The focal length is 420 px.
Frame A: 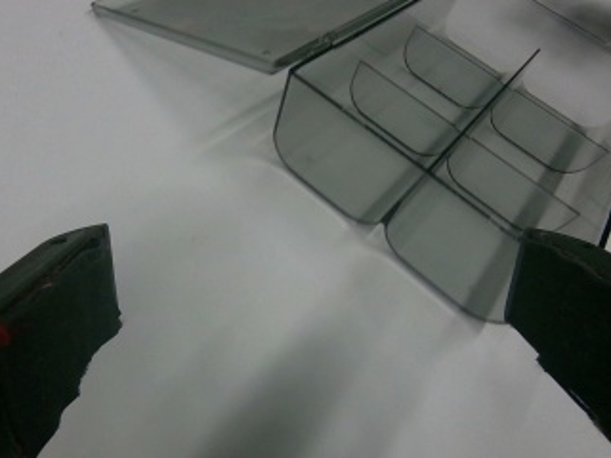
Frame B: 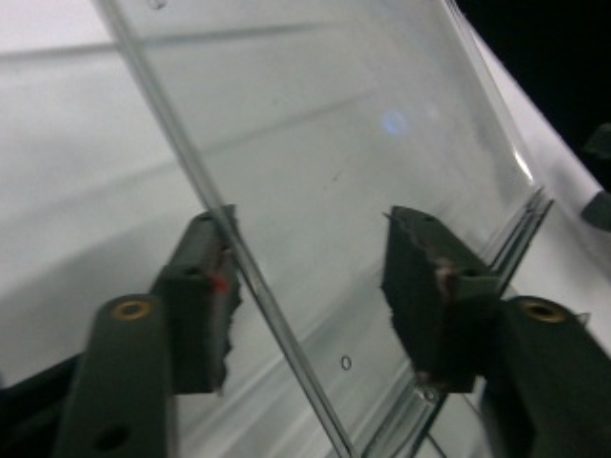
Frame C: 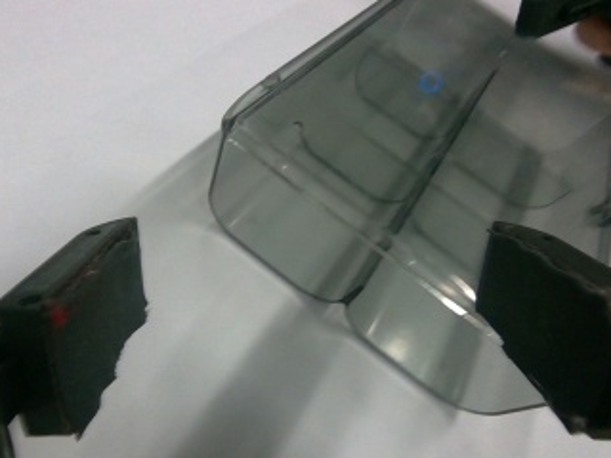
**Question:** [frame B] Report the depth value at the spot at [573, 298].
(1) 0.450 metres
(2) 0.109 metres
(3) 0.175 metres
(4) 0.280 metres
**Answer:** (4)

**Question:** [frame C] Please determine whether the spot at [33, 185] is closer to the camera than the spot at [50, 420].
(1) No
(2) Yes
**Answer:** (1)

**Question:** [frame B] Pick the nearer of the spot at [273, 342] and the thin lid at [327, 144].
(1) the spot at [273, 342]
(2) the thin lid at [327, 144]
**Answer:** (1)

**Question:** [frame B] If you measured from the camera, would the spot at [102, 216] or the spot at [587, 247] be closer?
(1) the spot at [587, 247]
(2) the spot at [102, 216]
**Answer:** (2)

